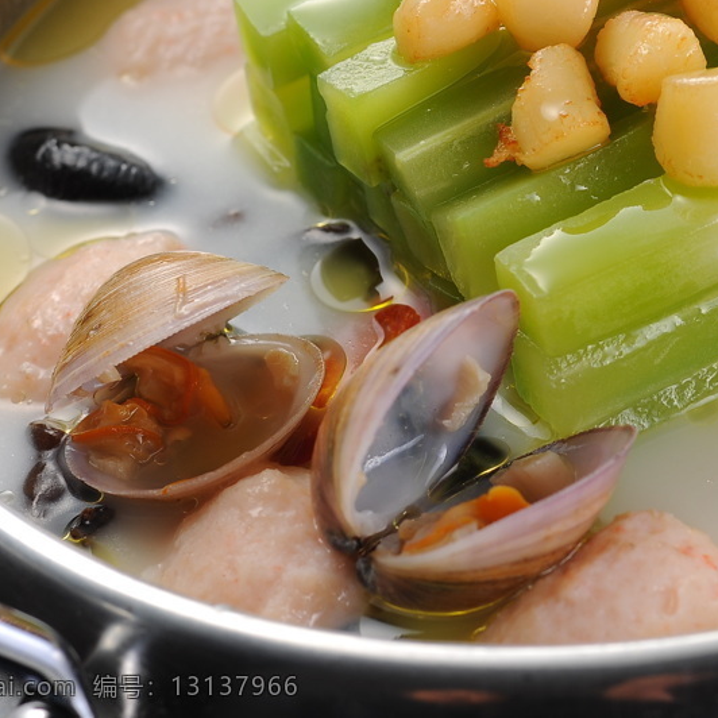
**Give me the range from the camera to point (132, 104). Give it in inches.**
13.9 in

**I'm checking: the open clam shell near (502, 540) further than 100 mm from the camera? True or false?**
true

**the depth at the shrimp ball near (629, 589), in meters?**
0.261 m

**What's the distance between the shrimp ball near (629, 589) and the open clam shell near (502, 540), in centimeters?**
1.6 cm

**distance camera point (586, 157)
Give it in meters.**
0.301 m

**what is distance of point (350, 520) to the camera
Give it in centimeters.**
26.8 cm

